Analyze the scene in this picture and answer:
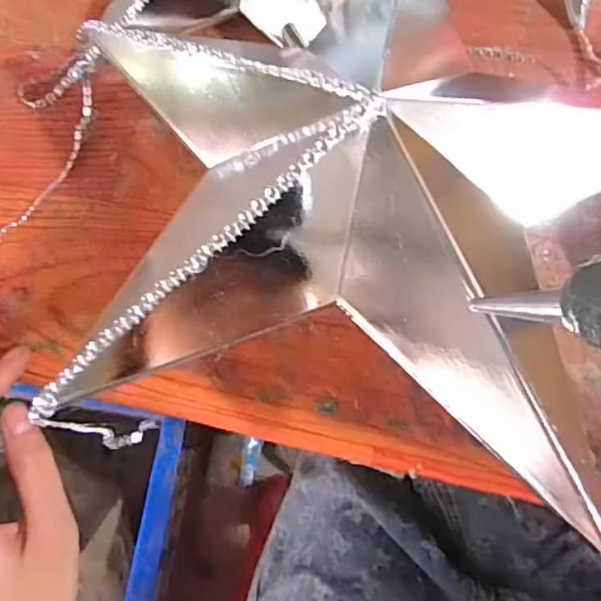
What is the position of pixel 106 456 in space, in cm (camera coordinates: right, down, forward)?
(-27.9, 21.0, 85.4)

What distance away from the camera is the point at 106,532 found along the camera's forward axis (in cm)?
81.8

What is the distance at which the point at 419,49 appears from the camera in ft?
0.83

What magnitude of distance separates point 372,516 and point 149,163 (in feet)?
0.95

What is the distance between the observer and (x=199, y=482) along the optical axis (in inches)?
36.54

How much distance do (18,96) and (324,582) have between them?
36.7 cm

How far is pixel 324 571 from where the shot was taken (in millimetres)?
437

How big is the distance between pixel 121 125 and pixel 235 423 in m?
0.16

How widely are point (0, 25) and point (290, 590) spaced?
0.43 metres

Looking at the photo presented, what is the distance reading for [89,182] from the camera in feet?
0.94

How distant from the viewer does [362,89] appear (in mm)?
187

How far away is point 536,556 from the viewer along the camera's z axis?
395mm

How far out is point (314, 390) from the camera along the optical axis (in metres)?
0.27

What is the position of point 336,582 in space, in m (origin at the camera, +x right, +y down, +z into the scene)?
(0.021, 0.182, 0.426)

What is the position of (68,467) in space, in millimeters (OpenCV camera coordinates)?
(-316, 216, 813)

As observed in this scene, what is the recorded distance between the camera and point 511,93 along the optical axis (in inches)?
12.14
